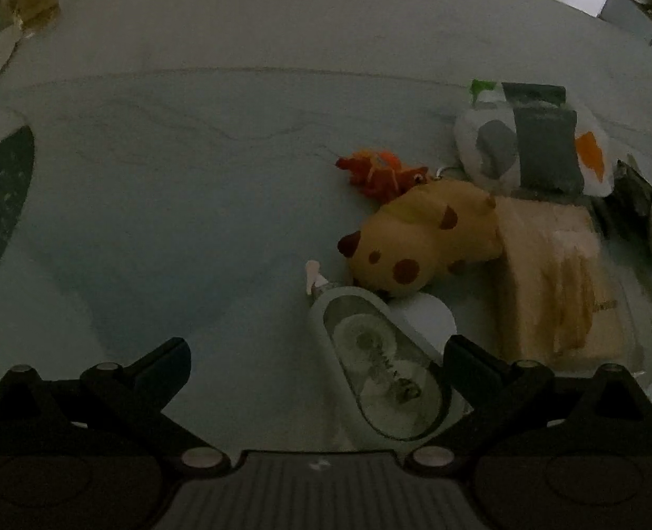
Of pixel (462, 41) and the tan sponge-like block at (554, 286), the camera is farther from pixel (462, 41).
The real-world distance between pixel (551, 139) and the tan sponge-like block at (554, 286) is approximately 105 mm.
The camera's distance to the orange toy at (383, 173) comes out to 234 mm.
The camera is separated from the yellow spotted plush dog at (420, 238) by 191 mm.
Looking through the camera, pixel (554, 215) is about 222 mm away.
The image puts pixel (551, 139) at a depth of 227 mm.
